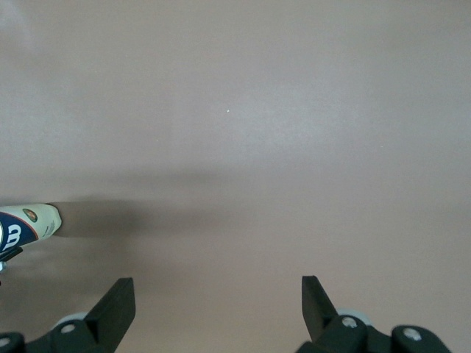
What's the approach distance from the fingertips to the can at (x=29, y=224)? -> ~29.8 cm
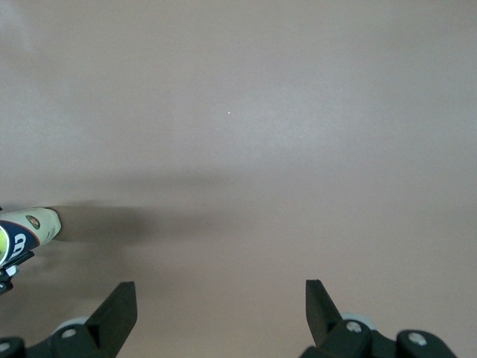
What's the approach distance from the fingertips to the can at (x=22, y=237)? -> ~28.0 cm
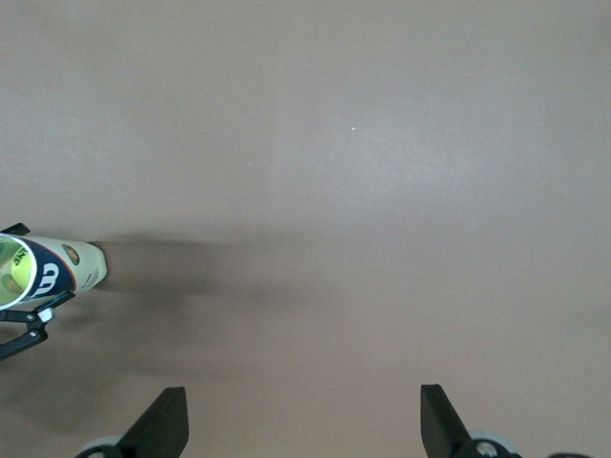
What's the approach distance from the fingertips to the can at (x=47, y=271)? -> ~25.3 cm
